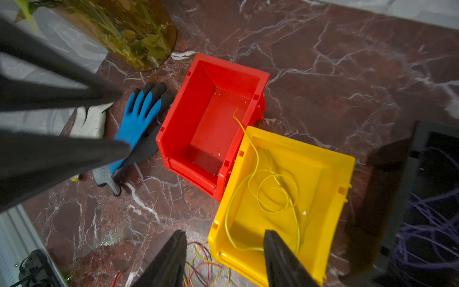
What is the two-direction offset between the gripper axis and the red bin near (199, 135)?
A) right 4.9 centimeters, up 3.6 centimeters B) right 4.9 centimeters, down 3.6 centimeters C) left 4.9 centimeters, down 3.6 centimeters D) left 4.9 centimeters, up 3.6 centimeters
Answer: C)
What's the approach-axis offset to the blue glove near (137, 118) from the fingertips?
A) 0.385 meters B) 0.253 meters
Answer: B)
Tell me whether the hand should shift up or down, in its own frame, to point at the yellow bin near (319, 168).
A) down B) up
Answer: A)
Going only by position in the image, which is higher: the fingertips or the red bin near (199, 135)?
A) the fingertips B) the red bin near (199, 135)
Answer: B)
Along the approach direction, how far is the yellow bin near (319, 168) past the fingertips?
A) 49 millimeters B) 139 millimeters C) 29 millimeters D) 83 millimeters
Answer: B)
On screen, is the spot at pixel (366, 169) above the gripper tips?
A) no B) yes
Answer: B)
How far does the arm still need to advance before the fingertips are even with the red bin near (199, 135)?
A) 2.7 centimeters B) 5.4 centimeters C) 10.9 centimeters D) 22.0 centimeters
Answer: D)
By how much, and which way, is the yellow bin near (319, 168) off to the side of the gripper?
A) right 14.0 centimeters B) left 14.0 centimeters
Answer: A)
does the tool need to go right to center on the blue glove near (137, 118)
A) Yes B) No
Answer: B)
